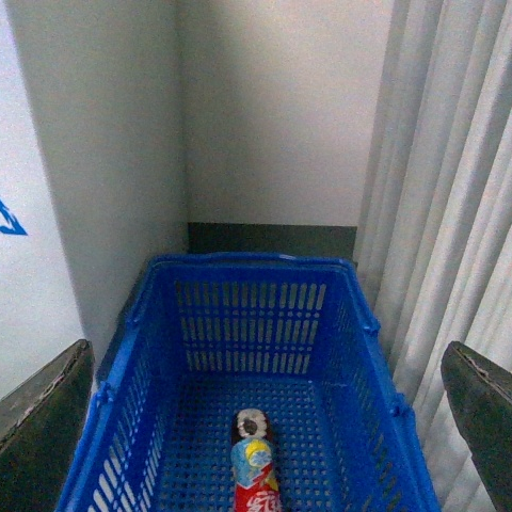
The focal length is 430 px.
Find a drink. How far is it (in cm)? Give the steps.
Location: (254, 469)
Edge pixels: (232, 462), (273, 459)
Apparent size = sqrt((273 - 232)^2 + (462 - 459)^2) = 41 px
Actual size: about 5.9 cm
Distance from the camera = focal length * actual size / apparent size = 430 * 5.9 / 41 = 61.9 cm
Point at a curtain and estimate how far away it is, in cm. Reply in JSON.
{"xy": [485, 191], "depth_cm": 42.9}
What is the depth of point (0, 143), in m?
0.333
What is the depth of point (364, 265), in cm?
86.7
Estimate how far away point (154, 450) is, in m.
0.621
